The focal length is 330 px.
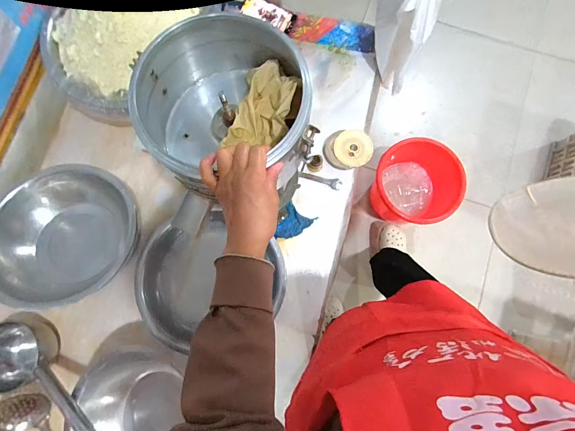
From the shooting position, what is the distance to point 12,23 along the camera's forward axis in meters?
0.739

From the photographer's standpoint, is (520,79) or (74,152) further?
(520,79)

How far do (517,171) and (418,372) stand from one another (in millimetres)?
1418

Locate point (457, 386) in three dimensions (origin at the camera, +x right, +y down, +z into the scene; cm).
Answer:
(13.2, 13.2, 25.3)

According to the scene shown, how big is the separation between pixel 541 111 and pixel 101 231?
1729 mm

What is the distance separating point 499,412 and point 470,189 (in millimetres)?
1312

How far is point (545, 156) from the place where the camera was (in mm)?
1415

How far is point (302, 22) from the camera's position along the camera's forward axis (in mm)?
946

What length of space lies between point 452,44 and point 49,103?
4.763 ft

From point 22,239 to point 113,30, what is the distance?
0.509 meters

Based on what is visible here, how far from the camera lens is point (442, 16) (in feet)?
6.437

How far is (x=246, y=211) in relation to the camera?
393 mm

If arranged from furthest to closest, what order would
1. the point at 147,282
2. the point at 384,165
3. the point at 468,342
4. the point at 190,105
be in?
the point at 384,165 > the point at 147,282 > the point at 190,105 > the point at 468,342

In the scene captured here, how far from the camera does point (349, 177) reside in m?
0.846

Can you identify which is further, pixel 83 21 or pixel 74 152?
pixel 74 152

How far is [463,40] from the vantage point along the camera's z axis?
136.8 centimetres

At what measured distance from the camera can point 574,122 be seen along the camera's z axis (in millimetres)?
1367

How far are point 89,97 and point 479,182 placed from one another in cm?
139.6

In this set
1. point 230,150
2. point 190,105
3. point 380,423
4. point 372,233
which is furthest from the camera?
point 372,233

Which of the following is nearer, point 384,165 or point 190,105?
point 190,105

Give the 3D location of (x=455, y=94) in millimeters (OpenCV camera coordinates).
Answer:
(705, -508, 1380)

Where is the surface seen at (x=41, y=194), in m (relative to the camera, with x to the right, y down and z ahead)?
(-0.537, -0.046, 0.721)

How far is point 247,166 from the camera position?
1.304 ft
